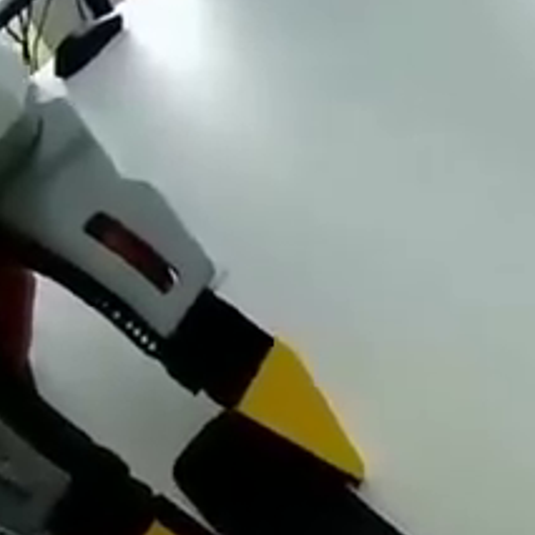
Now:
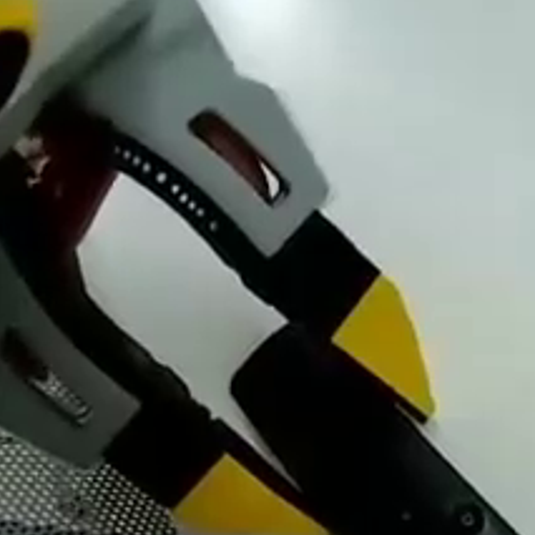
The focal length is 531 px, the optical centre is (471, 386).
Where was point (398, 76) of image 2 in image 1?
[309, 136]
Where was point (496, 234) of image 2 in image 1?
[410, 282]
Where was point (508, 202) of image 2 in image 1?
[420, 248]
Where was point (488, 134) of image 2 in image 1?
[397, 182]
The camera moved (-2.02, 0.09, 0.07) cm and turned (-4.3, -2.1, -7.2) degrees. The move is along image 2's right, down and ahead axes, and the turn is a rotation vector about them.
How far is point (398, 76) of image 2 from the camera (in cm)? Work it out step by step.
Same point in image 1: (309, 136)
Lens distortion: too large to triangulate
Depth ≈ 24.0 cm
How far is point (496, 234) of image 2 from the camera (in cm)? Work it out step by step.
Same point in image 1: (410, 282)
Lens distortion: small
Corrected for the turn = (410, 282) rotated by (4.3, 2.1, 7.2) degrees = (445, 235)
Disparity in x = 445 − 496 = -51 px
Pixels from centre = 445 − 471 = -26 px
Depth = (focal length × move right − pixels from centre × move ahead) / disparity = (531 × (-2.02) − (-26) × 0.07) / (-51) = (-1072.62 − (-1.82)) / (-51) = -1070.8 / (-51) = 21.0 cm
